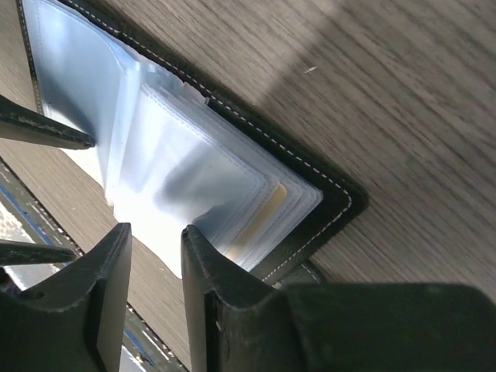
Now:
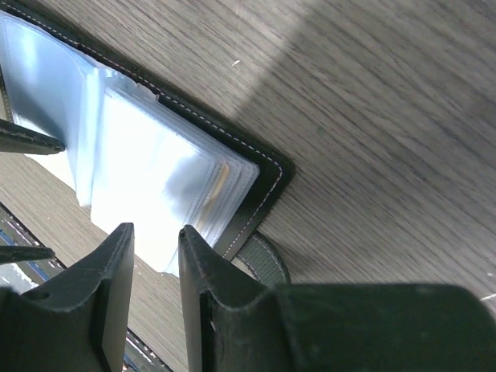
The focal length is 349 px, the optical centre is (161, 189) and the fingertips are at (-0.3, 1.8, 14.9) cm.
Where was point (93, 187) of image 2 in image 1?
[120, 186]
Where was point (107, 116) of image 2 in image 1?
[143, 117]
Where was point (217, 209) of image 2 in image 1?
[264, 232]
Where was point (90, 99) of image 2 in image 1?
[127, 95]
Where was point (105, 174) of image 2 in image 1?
[135, 175]
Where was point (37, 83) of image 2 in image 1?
[70, 72]
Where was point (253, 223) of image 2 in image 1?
[304, 251]
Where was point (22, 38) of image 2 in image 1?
[56, 22]
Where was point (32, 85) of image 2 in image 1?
[64, 74]
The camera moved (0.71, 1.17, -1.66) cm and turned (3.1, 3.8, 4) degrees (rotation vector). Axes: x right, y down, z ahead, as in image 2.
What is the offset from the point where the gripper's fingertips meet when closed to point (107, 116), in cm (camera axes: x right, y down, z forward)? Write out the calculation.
In image 1: (143, 117)
Lens distortion: small
Corrected for the turn = (143, 117) rotated by (-3.1, -3.8, -4) degrees = (116, 138)
Disparity in y = 138 − 116 = 22 px
Pixels from centre = 138 − 189 = -51 px
Depth = (focal length × move down − pixels from centre × move ahead) / disparity = (349 × 1.17 − (-51) × (-1.66)) / 22 = (408.33 − 84.66) / 22 = 323.67 / 22 = 14.7 cm
Right of the camera = (x − centre x) × depth / focal length = (107 − 161) × 14.7 / 349 = -2.3 cm
Down from the camera = (y − centre y) × depth / focal length = (116 − 189) × 14.7 / 349 = -3.1 cm
Offset = (right, down, depth) − fingertips = (-2.3, -3.1, 14.7) − (-0.3, 1.8, 14.9) = (-2.0, -4.9, -0.2) cm
Between the fingers? no
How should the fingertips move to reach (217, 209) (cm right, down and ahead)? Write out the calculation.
In image 1: (264, 232)
Lens distortion: small
Corrected for the turn = (264, 232) rotated by (-3.1, -3.8, -4) degrees = (243, 244)
Disparity in y = 244 − 209 = 35 px
Pixels from centre = 244 − 189 = 55 px
Depth = (focal length × move down − pixels from centre × move ahead) / disparity = (349 × 1.17 − 55 × (-1.66)) / 35 = (408.33 − (-91.3)) / 35 = 499.63 / 35 = 14.3 cm
Right of the camera = (x − centre x) × depth / focal length = (217 − 161) × 14.3 / 349 = 2.3 cm
Down from the camera = (y − centre y) × depth / focal length = (209 − 189) × 14.3 / 349 = 0.8 cm
Offset = (right, down, depth) − fingertips = (2.3, 0.8, 14.3) − (-0.3, 1.8, 14.9) = (2.6, -1.0, -0.6) cm
Between the fingers? maybe
